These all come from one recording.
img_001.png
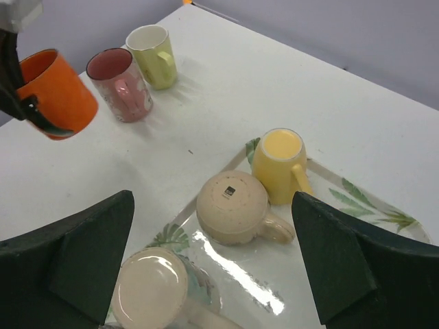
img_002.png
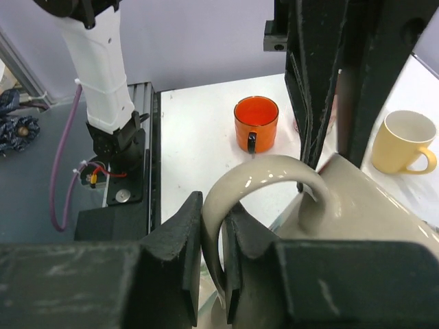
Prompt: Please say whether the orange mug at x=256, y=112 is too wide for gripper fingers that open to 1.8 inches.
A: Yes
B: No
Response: A

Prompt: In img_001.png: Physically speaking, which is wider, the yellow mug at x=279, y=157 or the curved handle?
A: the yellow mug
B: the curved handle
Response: A

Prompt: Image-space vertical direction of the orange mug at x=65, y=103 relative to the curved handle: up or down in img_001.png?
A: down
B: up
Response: B

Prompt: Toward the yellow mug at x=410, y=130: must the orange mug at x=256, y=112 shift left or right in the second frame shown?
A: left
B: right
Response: B

